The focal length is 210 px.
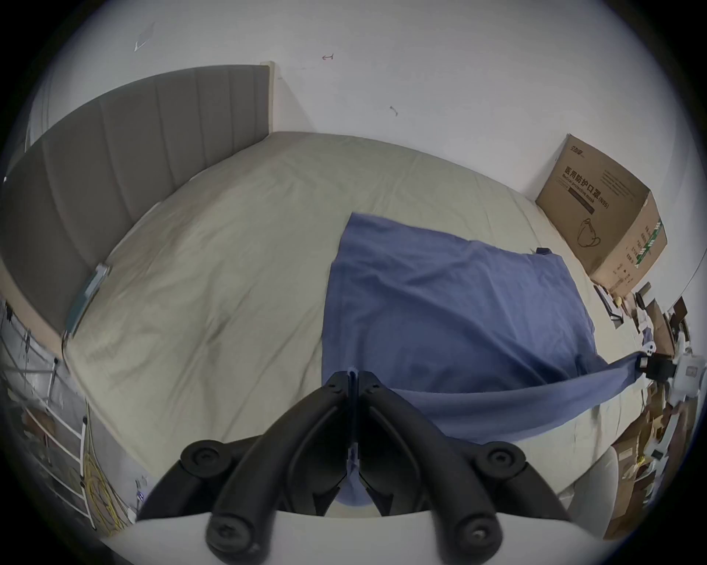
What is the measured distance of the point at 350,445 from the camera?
0.265 ft

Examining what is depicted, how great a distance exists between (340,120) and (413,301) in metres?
0.971

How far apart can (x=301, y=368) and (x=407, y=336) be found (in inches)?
5.03

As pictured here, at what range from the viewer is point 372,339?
233 mm

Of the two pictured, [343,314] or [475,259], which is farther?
[475,259]

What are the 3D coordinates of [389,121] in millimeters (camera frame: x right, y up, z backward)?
(167, 755, -774)

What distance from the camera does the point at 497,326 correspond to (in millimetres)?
268

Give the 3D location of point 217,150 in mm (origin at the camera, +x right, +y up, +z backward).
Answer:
(-467, 456, -522)

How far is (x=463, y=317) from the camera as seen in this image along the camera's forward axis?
0.267m

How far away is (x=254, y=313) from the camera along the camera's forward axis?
23.3 cm

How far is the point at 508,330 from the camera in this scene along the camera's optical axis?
266 mm

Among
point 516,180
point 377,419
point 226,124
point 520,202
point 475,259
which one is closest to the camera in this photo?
point 377,419

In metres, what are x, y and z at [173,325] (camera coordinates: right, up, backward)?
(-0.230, -0.054, -0.200)

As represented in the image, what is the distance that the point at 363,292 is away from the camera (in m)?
0.272

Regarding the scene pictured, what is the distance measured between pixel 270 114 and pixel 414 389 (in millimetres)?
1206

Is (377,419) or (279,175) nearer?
(377,419)

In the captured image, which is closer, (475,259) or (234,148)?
(475,259)

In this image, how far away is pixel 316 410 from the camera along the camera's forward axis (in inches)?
2.71

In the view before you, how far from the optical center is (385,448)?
0.208ft

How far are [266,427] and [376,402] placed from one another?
152 mm

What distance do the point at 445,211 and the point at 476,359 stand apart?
1.204 feet

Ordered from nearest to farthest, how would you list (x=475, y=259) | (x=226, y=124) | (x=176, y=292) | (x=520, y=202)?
(x=176, y=292), (x=475, y=259), (x=226, y=124), (x=520, y=202)

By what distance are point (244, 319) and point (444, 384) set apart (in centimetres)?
24.5
